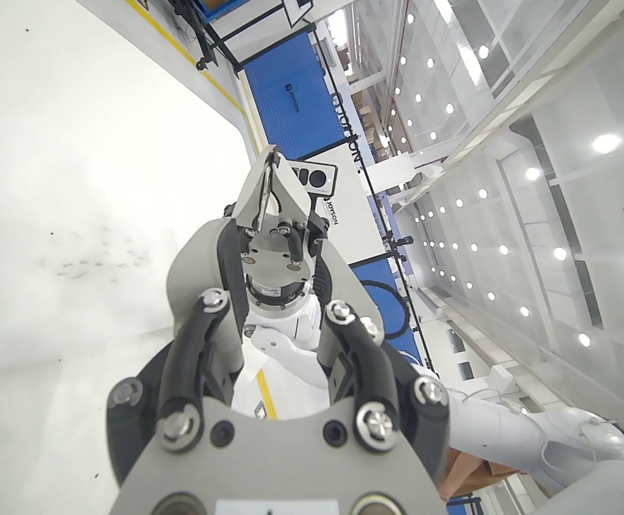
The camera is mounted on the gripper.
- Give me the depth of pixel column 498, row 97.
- 413.4 centimetres
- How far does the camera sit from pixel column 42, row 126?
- 21.3 centimetres
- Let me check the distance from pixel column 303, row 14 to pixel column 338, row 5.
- 64.7 centimetres
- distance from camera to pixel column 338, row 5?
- 287.5 centimetres
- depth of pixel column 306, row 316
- 30.2 centimetres
